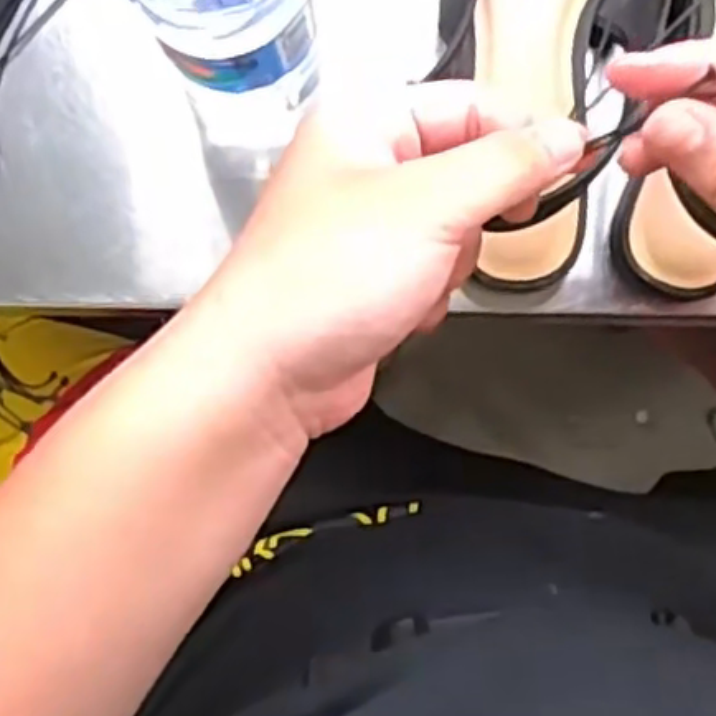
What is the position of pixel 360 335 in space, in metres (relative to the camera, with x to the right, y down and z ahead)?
(0.000, -0.006, 0.283)

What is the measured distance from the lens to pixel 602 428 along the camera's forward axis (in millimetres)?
1258

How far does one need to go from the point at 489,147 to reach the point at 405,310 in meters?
0.054

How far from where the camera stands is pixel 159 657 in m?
0.334

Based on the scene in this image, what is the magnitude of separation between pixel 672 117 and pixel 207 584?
19.9 cm

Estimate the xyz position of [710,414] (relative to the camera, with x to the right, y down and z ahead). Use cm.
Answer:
(40.5, 6.6, 120.6)

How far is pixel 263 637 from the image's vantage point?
44.4 centimetres

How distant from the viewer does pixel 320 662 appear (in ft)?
1.347

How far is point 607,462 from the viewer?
1265mm

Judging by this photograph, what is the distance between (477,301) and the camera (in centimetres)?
43.4

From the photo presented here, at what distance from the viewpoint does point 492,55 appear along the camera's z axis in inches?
16.84

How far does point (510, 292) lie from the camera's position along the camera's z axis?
0.434m

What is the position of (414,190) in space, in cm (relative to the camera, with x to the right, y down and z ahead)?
(1.5, -4.7, 28.5)

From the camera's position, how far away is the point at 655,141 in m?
0.289

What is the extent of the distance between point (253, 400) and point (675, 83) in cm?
14.8
